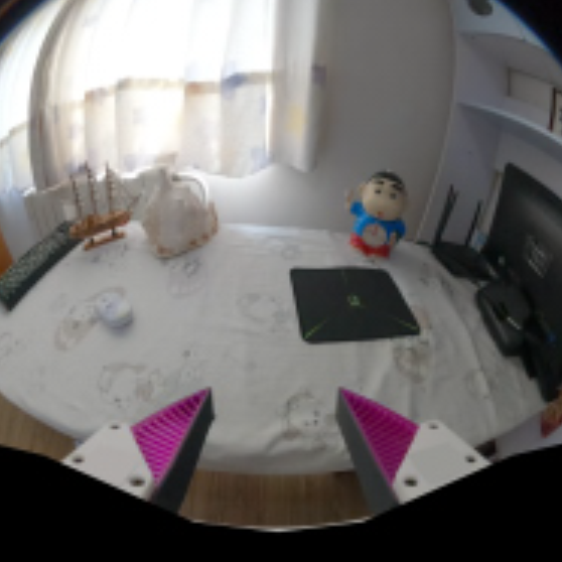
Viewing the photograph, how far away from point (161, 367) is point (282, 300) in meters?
0.256

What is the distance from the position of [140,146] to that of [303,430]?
92.7cm

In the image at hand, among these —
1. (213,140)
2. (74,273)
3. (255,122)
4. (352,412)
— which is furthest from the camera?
(213,140)

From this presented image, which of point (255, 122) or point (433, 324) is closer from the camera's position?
point (433, 324)

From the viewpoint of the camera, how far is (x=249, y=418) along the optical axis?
0.323 metres

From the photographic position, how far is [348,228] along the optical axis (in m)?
0.998

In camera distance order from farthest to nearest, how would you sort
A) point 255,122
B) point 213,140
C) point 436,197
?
1. point 436,197
2. point 213,140
3. point 255,122

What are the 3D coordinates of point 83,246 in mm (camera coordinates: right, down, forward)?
(-553, -104, 581)

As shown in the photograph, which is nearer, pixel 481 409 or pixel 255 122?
pixel 481 409

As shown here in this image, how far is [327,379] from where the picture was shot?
0.385m

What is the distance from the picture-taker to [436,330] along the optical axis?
482mm

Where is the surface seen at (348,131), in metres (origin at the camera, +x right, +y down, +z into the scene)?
(0.226, -0.501, 0.759)

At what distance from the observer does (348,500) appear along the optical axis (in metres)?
0.777

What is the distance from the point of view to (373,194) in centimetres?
56.8

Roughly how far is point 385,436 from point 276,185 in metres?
0.904

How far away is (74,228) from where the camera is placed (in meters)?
0.519

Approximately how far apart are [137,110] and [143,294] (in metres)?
0.634

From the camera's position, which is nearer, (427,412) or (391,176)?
(427,412)

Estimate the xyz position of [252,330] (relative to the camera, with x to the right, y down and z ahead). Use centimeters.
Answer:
(-4.9, 8.5, 44.5)

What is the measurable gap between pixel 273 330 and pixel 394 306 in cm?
26.8

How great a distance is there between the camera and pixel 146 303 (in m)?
0.461

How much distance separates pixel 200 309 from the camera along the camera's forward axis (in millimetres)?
467

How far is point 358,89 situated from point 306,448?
36.91 inches
